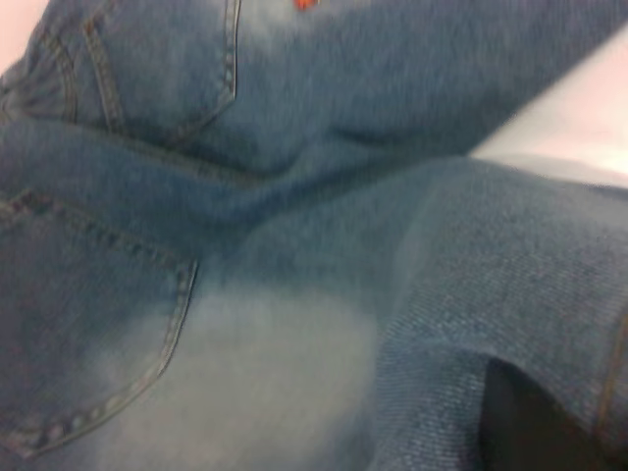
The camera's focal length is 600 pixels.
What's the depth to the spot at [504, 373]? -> The camera is 10.7 cm from the spot at [504, 373].
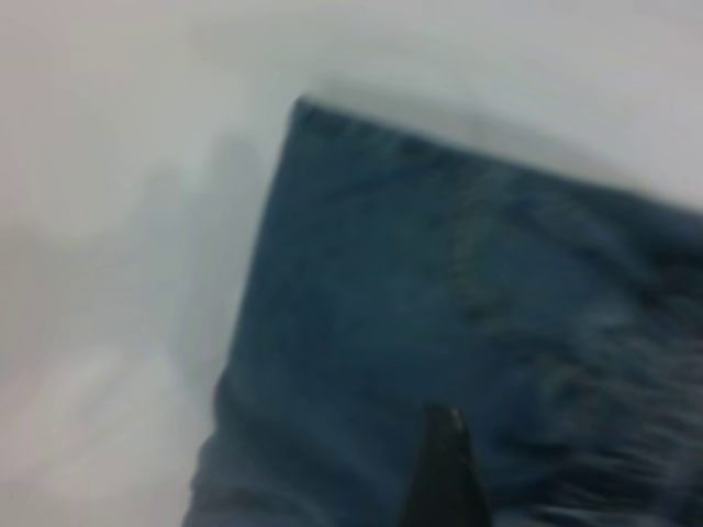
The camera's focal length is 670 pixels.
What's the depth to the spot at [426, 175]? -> The camera is 35.7 cm from the spot at [426, 175].
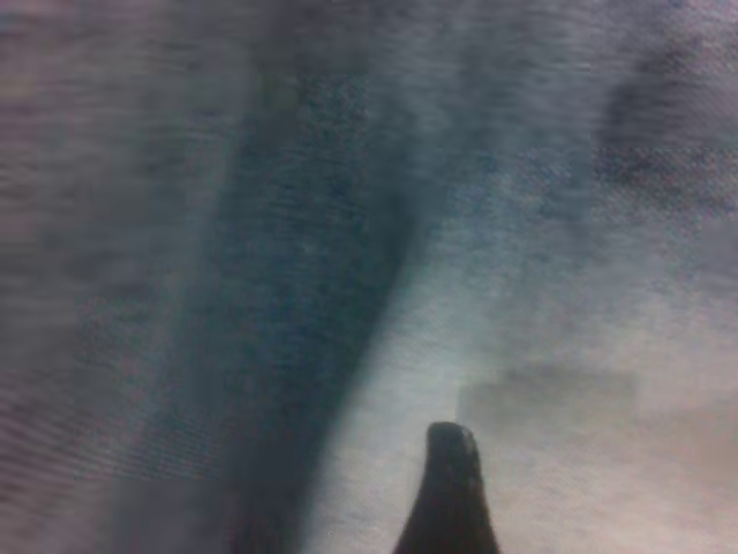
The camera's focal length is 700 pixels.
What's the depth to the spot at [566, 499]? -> The camera is 14.4 cm from the spot at [566, 499].
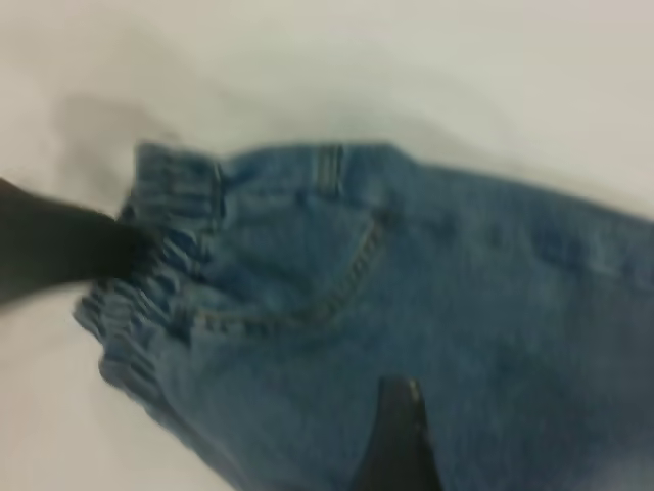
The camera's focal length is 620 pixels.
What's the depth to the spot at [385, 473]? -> The camera is 8.9 cm from the spot at [385, 473].
